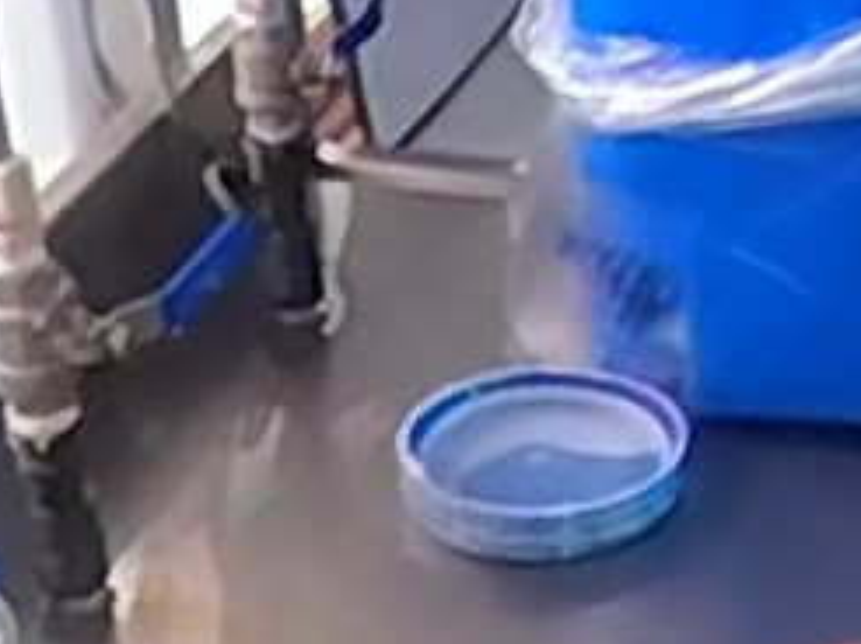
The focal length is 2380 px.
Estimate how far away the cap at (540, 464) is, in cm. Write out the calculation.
Endpoints: (392, 445), (690, 445)
Real size ≈ 13.0 cm
Apparent size = 690 − 392 = 298 px
Depth = focal length × real size / apparent size = 2380 × 13.0 / 298 = 103.8 cm
